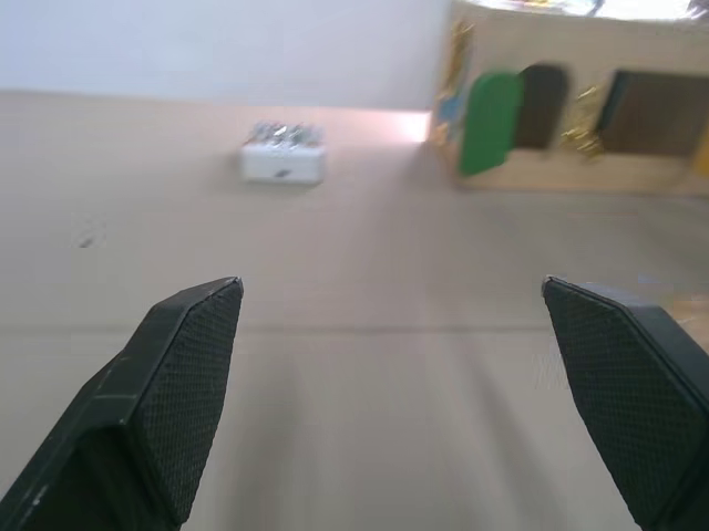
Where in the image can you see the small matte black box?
I can't see the small matte black box here.

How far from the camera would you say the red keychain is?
There isn't a red keychain in this view.

